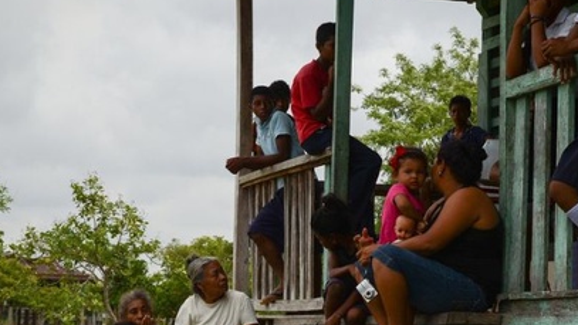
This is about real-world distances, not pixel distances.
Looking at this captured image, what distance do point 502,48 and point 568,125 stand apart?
838 mm

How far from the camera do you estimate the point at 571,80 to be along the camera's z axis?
5.62 metres

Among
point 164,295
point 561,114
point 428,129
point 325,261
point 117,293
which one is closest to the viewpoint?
point 561,114

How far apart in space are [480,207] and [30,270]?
53.1 meters

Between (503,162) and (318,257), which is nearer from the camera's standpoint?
(503,162)

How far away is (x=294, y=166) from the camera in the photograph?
8534 millimetres

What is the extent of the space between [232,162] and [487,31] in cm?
338

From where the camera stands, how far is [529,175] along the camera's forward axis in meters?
6.19

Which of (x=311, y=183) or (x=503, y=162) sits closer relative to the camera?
(x=503, y=162)

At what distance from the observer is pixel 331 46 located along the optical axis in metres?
8.29

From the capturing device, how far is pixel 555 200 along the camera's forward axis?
18.6 ft

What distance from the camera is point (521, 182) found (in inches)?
237

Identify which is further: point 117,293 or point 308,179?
point 117,293

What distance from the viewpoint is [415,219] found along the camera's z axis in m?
6.91

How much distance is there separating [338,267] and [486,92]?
15.6 ft

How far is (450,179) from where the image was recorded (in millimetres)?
6143

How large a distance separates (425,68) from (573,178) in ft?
101

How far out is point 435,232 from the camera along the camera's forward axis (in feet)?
19.7

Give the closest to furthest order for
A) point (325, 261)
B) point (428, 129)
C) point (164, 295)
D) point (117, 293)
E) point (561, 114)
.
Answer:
point (561, 114)
point (325, 261)
point (428, 129)
point (117, 293)
point (164, 295)

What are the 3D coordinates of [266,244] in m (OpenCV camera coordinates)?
(-0.16, 0.60, 9.02)

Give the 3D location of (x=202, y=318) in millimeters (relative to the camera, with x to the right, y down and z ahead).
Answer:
(-560, 1009, 8033)

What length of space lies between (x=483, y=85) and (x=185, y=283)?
41.1m

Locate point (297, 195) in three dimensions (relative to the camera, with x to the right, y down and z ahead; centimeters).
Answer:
(6, 23, 859)
